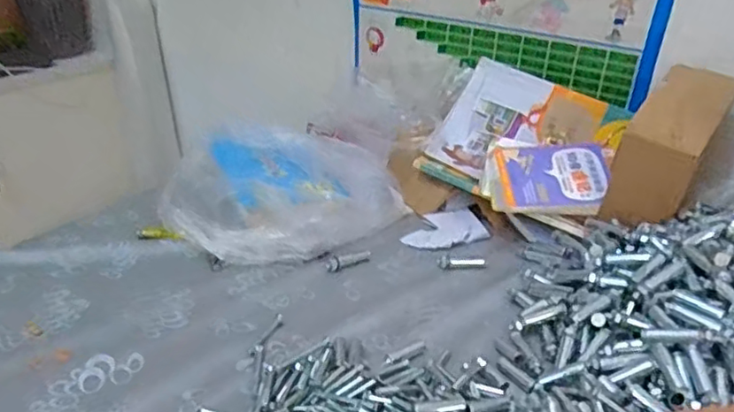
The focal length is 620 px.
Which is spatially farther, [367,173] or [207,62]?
[207,62]

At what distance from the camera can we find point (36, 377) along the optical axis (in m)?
0.506

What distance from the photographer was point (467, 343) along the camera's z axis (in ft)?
1.867

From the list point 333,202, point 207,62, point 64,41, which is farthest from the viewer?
point 64,41

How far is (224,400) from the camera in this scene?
49.6 centimetres

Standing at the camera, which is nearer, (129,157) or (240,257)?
(240,257)

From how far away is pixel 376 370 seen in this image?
513 millimetres

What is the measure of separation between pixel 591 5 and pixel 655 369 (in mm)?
504

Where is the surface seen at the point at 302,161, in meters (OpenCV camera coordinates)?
(-0.089, -0.060, 0.848)

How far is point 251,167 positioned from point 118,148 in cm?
71.0

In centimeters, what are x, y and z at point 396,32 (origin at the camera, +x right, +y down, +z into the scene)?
(4.4, -27.3, 101.0)

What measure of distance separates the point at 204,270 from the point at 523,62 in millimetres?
539

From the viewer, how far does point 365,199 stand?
2.539ft

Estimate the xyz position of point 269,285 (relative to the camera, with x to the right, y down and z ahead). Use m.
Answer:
(-0.104, 0.084, 0.651)

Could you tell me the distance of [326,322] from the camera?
0.597m

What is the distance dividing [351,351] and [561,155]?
0.367 m

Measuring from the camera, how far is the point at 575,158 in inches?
29.41

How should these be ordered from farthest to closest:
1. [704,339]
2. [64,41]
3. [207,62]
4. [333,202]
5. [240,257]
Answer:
[64,41] > [207,62] > [333,202] > [240,257] > [704,339]

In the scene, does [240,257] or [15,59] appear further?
[15,59]

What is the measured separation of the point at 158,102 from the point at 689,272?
1.174 meters

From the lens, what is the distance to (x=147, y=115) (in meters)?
1.397

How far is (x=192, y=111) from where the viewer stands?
1326 mm

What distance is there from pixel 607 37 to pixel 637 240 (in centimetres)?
31.3
